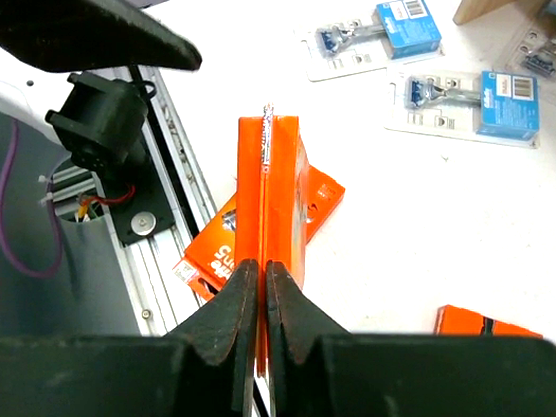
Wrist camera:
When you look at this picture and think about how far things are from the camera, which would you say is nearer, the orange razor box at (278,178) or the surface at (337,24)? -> the orange razor box at (278,178)
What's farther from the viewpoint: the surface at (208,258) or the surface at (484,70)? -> the surface at (484,70)
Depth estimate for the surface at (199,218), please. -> around 0.505 m
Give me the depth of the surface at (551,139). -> around 0.538 m
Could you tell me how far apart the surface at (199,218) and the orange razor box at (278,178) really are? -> around 0.355 m
